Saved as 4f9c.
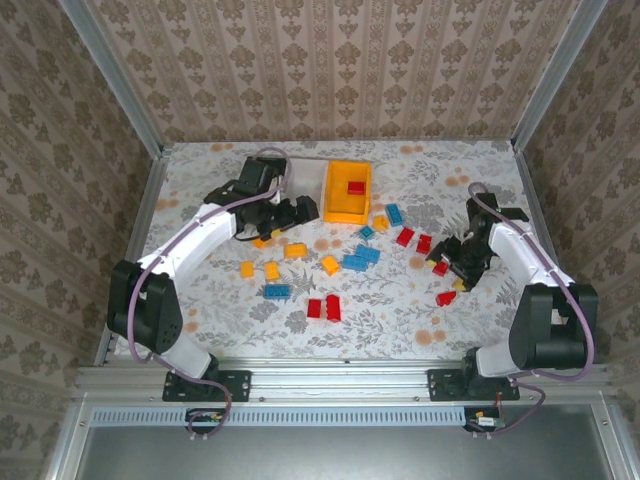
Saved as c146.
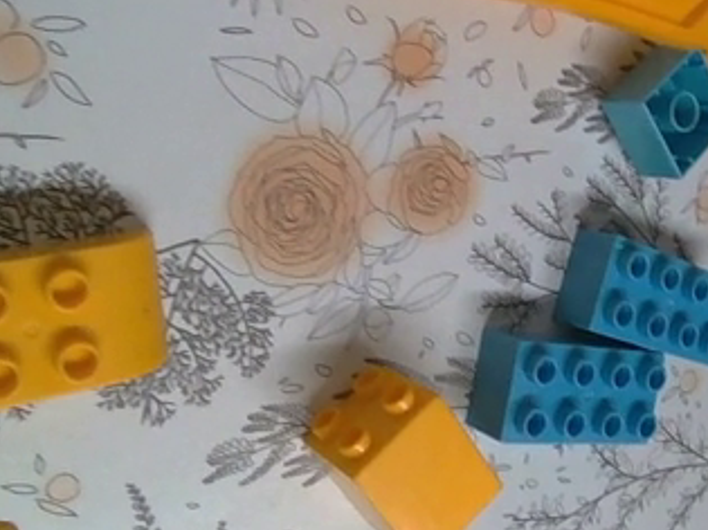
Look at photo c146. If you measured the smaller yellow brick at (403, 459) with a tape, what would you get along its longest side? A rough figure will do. 2 inches
